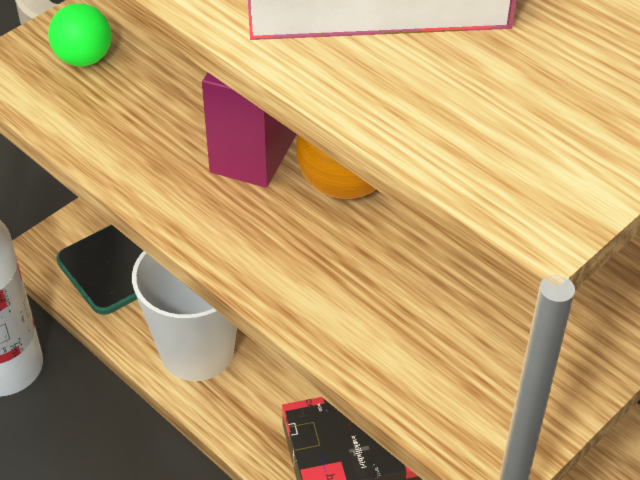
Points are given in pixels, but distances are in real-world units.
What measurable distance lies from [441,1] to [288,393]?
0.42 meters

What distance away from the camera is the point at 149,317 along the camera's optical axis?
35.08 inches

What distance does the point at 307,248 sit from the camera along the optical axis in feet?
2.54

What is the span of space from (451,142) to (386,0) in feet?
0.27

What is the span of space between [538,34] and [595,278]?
0.670 ft

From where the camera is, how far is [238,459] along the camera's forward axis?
902 mm

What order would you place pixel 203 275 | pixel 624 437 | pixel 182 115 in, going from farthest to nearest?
pixel 624 437 > pixel 182 115 > pixel 203 275

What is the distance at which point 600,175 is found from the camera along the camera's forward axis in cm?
54.6

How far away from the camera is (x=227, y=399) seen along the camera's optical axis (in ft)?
3.07

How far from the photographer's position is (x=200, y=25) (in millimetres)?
612

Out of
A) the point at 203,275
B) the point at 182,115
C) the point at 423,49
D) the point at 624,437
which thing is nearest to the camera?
the point at 423,49

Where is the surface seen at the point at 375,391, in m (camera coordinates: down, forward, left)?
(0.084, 0.706, -0.031)

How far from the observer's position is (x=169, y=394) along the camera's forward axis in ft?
3.08

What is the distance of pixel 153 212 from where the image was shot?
31.30 inches

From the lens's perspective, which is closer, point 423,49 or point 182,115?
point 423,49

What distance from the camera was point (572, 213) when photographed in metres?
0.53

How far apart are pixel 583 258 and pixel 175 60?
0.45 m

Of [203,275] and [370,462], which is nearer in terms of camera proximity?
[203,275]

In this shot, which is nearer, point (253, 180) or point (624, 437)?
point (253, 180)

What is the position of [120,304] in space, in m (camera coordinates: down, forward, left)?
(0.050, 0.987, 0.155)

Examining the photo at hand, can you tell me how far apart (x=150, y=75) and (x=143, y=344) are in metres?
0.21

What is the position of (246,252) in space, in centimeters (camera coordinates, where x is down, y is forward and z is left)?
(0.8, 77.3, 4.5)

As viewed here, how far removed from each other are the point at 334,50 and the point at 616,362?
0.26 m
